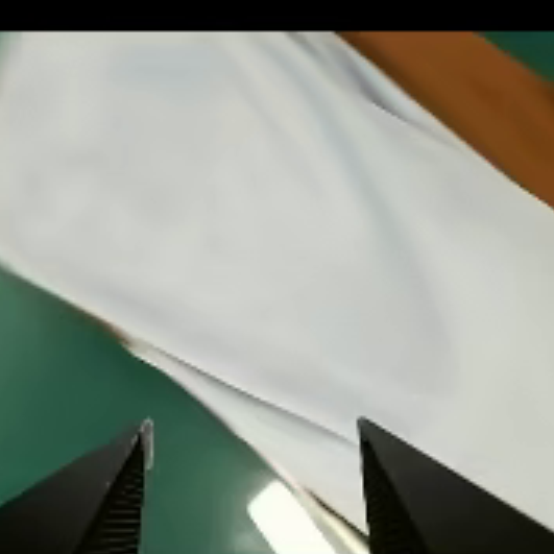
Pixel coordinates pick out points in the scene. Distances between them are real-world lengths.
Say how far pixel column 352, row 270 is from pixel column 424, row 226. 1.9 inches
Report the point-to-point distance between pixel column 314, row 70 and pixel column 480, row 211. 5.1 inches
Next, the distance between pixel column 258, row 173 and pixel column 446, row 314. 5.4 inches
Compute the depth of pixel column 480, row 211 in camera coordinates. 17.0 inches
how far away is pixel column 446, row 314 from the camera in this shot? 16.3 inches
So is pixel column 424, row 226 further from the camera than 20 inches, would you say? nope
